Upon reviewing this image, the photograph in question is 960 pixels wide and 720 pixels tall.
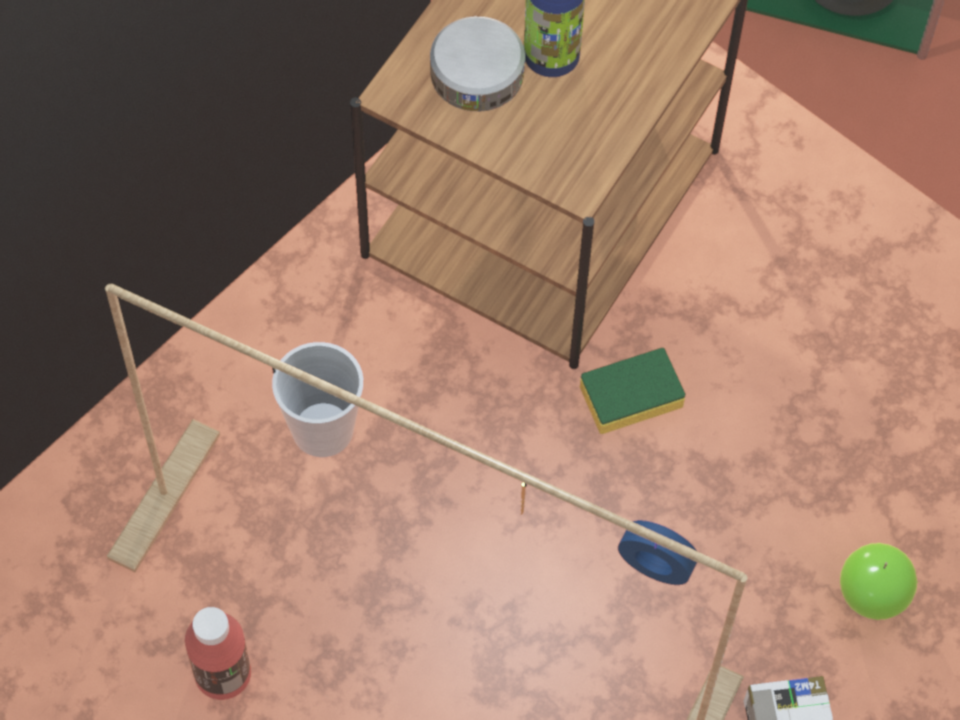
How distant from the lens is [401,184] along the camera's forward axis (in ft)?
7.14

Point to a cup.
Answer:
(318, 400)

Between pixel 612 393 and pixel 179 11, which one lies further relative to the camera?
pixel 179 11

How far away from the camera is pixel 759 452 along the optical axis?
2.20 m

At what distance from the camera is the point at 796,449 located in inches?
86.87

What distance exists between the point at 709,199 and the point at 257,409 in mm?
510

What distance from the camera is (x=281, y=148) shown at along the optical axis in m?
2.79

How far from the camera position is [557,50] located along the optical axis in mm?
2042

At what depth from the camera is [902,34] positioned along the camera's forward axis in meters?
3.42

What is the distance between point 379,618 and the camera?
2.12m

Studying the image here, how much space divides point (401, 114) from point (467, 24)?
10.1cm

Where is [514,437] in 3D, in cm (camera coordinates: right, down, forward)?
(3.3, 7.5, 220.9)

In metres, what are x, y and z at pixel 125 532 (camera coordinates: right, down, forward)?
(-0.331, 0.161, 2.144)

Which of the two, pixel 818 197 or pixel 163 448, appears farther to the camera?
pixel 818 197

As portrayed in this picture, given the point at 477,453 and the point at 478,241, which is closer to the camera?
the point at 477,453

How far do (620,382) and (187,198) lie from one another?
27.62 inches

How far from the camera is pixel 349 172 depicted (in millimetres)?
2982

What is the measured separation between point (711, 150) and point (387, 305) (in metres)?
0.38
